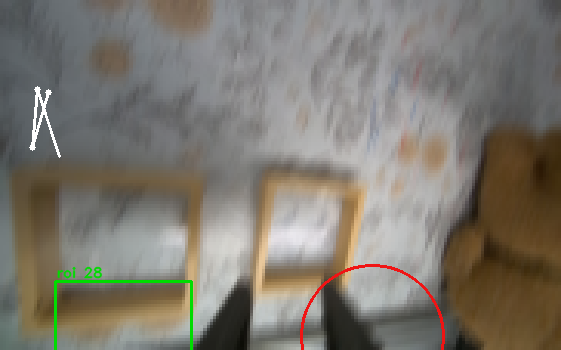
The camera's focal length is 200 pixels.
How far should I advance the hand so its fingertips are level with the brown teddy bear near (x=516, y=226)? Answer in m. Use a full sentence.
Counting only the direction the gripper points, the brown teddy bear near (x=516, y=226) is ahead of the jaw tips by 0.099 m.
